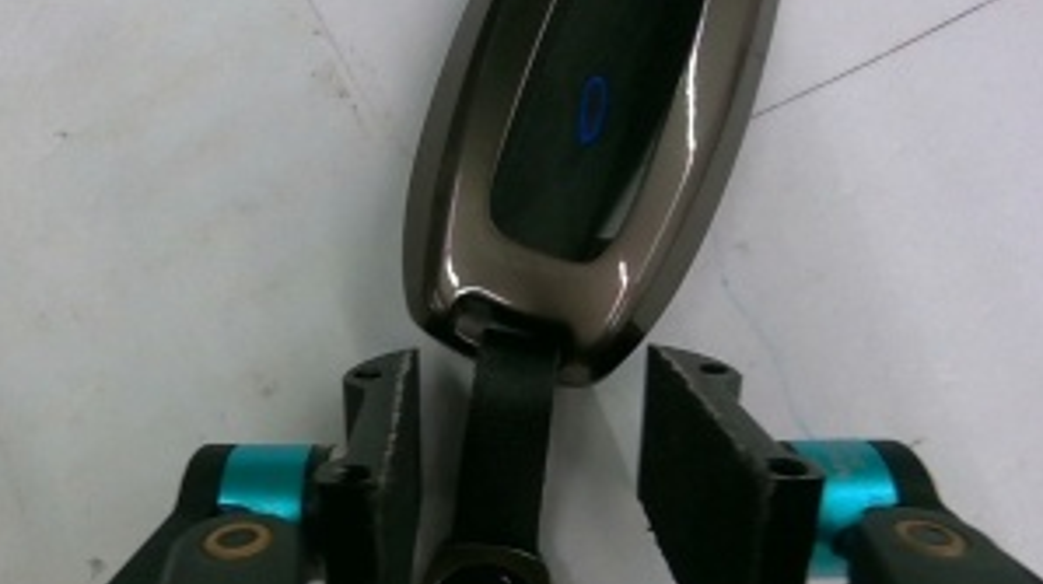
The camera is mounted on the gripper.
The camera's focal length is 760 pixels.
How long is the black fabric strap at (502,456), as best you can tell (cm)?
2.7 cm
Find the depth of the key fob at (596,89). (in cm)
10.1 cm
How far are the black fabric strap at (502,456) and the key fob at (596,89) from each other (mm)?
50 mm
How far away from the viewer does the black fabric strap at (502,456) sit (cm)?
9.5 cm
